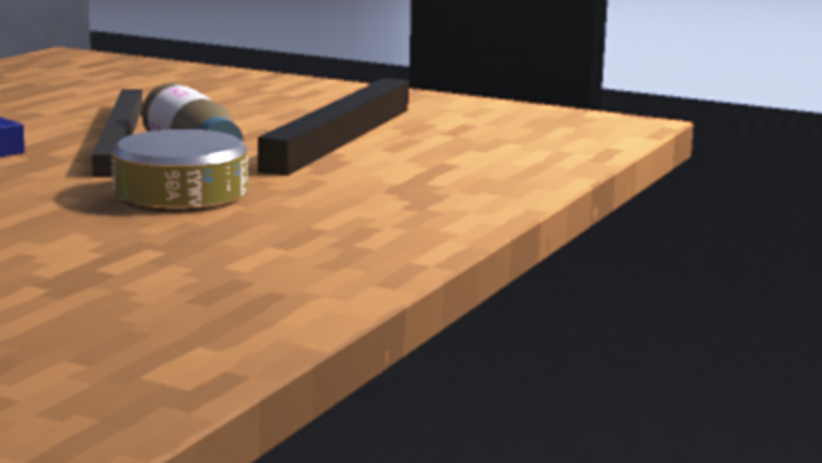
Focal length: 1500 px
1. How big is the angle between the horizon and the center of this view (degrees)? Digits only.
17
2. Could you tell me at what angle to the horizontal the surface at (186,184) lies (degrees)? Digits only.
90
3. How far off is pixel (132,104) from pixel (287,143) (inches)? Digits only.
8
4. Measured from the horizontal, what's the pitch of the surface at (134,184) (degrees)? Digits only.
90
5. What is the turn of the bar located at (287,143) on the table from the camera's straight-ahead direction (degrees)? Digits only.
20
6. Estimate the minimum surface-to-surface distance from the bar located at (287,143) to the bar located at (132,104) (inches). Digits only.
4
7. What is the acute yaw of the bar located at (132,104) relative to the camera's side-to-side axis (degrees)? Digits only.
85
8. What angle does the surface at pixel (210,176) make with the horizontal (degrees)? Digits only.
90
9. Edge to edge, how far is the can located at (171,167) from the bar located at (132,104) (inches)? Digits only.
1
